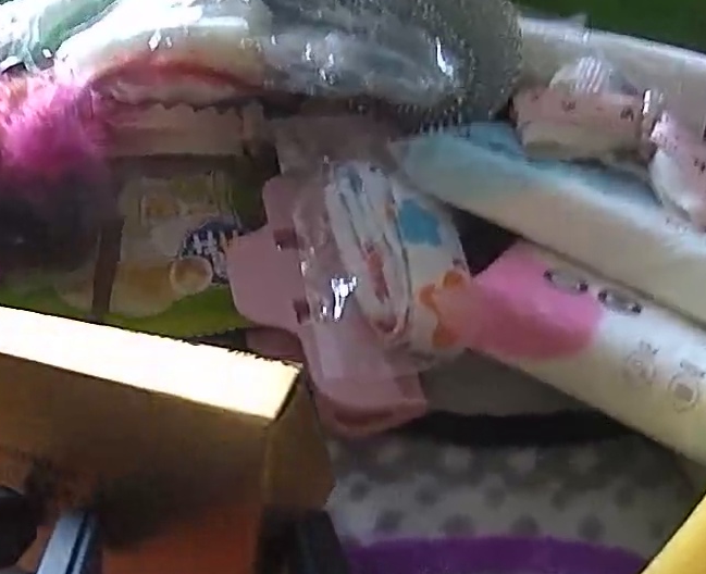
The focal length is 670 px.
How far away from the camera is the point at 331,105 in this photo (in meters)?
0.214

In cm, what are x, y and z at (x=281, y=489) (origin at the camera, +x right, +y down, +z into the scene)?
(-1.1, 3.3, 10.5)

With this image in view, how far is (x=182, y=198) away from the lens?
0.228 metres

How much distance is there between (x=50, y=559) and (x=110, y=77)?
0.148 metres

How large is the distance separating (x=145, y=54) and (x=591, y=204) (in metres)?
0.139

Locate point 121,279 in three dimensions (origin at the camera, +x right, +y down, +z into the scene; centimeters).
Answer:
(-7.5, -0.3, 20.7)

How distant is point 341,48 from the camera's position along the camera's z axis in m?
0.198

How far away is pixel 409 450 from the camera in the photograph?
17.5 centimetres

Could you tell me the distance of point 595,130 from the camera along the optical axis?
0.198 meters

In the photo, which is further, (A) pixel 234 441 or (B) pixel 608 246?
(B) pixel 608 246

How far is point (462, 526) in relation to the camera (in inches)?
6.24

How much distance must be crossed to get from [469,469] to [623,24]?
28.9 cm

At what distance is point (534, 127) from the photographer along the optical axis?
20.0cm

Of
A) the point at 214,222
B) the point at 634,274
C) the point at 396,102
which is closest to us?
the point at 634,274

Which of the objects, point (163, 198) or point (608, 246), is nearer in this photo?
point (608, 246)

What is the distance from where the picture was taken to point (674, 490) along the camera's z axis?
6.34 inches

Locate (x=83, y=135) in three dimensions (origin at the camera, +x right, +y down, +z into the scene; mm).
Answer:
(-79, -47, 185)

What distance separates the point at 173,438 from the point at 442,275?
0.327 ft

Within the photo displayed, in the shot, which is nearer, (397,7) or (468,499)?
(468,499)

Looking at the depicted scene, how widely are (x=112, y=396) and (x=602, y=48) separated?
0.247 m

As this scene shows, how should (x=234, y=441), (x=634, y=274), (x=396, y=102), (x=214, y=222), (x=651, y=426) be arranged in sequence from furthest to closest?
(x=214, y=222), (x=396, y=102), (x=634, y=274), (x=651, y=426), (x=234, y=441)

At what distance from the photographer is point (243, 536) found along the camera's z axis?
102 mm

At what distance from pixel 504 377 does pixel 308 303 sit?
0.196ft
